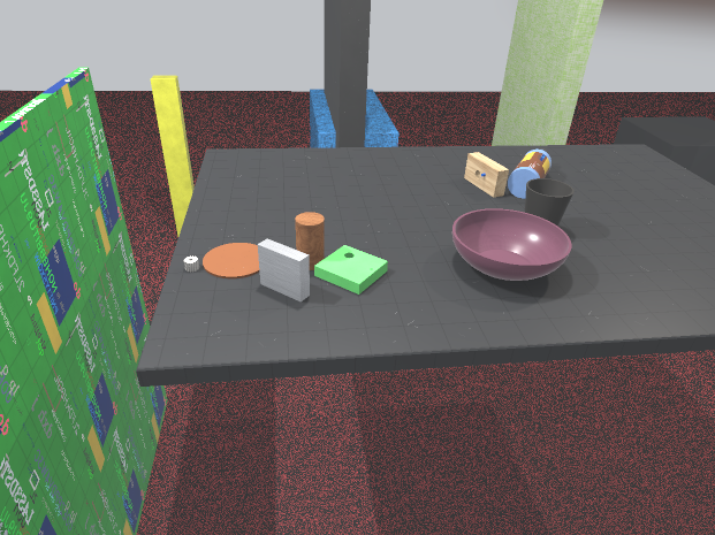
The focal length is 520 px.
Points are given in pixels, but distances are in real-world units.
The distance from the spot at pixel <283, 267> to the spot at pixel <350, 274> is 10.4 cm.
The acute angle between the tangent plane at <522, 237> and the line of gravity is 46°.
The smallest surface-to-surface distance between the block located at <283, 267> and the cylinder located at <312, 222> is 4.8 cm.
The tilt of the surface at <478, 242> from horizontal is 37°.
